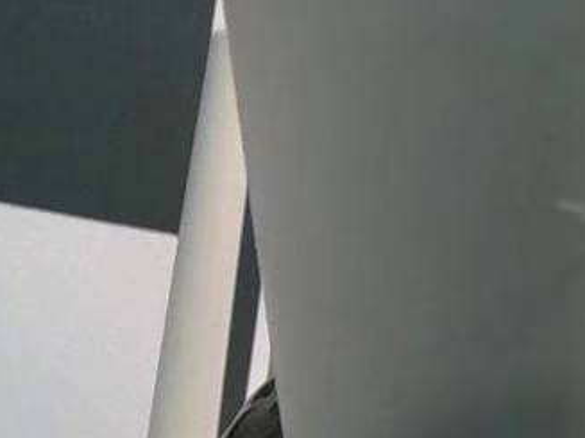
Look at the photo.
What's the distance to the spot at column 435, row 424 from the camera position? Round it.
Approximately 5 centimeters.
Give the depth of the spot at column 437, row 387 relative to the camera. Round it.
Approximately 5 centimeters.
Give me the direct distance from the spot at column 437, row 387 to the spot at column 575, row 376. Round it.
Approximately 1 centimeter.
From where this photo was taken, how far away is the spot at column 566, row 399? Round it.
Approximately 5 centimeters.
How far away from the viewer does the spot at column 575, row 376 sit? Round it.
Approximately 5 centimeters.
